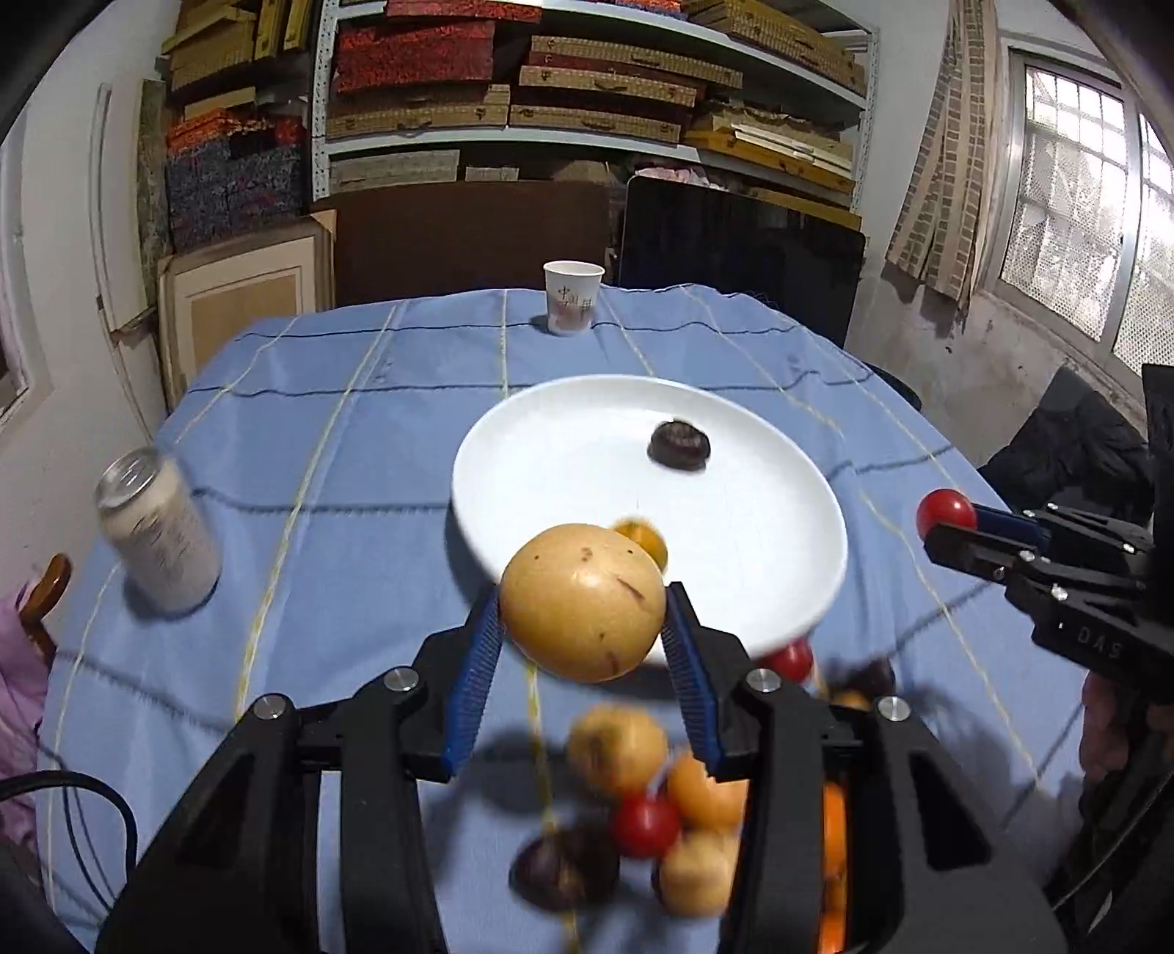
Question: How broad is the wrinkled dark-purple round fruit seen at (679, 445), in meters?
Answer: 0.046 meters

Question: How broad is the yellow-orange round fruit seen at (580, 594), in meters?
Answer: 0.040 meters

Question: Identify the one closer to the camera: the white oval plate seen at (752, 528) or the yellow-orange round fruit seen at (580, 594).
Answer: the yellow-orange round fruit

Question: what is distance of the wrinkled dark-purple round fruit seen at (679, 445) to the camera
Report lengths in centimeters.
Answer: 32.6 centimeters

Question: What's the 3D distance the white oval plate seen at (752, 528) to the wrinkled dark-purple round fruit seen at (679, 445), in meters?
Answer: 0.081 meters

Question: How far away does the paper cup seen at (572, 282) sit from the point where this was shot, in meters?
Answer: 0.485 meters

